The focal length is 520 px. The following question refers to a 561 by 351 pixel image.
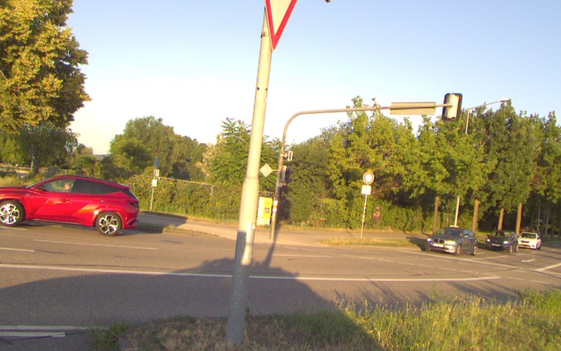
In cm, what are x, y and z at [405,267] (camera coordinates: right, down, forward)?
(404, 288, 1698)

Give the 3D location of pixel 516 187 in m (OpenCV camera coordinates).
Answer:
(21.06, 1.08, 47.47)

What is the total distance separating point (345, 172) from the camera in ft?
112

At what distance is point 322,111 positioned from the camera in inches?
851

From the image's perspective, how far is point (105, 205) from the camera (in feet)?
50.4

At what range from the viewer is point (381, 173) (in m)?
34.7

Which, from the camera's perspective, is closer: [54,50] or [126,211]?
[126,211]

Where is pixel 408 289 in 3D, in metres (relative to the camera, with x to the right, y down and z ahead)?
(2.81, 2.42, 11.53)

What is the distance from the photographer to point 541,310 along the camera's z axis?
8814mm

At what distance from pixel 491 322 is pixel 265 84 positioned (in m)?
4.52

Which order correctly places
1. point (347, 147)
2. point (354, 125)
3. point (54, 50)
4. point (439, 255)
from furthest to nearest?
point (347, 147) → point (354, 125) → point (439, 255) → point (54, 50)

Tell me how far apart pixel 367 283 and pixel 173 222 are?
1461 cm

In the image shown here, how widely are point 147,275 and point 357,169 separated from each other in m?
25.0

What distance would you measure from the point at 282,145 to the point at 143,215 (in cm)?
1795

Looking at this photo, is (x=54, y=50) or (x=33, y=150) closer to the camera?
(x=54, y=50)

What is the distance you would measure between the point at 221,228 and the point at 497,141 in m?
27.4

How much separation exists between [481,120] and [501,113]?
1.49 m

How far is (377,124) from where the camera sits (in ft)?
110

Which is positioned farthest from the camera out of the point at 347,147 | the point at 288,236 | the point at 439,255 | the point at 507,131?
the point at 507,131

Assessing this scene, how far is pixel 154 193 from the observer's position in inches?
1208

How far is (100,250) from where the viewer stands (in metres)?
12.0

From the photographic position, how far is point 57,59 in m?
19.4
